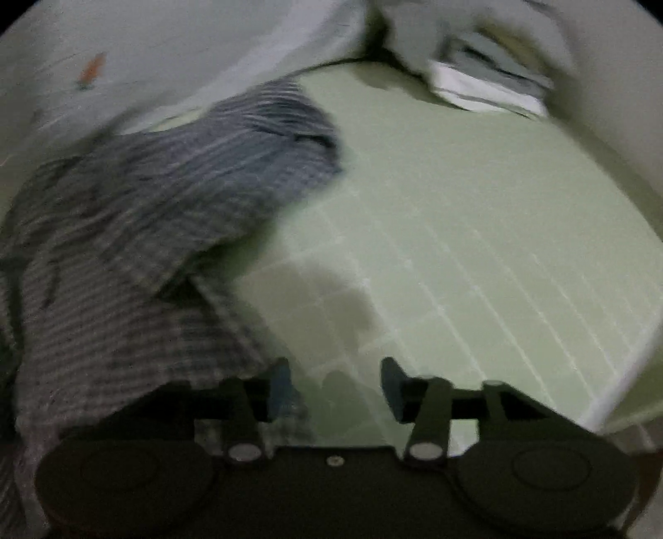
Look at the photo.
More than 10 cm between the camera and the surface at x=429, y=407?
no
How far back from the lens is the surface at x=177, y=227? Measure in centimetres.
It's 25 cm away.
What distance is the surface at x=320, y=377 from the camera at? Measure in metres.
Looks like 0.19 m.
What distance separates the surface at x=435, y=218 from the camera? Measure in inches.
Roughly 10 in.
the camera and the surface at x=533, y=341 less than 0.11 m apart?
no
